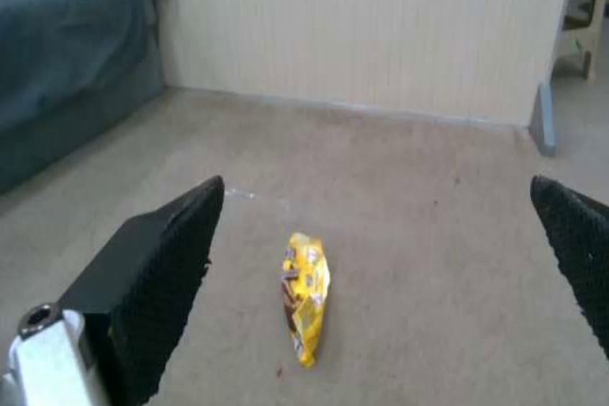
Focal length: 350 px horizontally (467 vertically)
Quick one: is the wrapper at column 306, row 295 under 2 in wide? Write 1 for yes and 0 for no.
0

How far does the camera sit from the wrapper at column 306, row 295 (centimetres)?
Approximately 55.4 cm

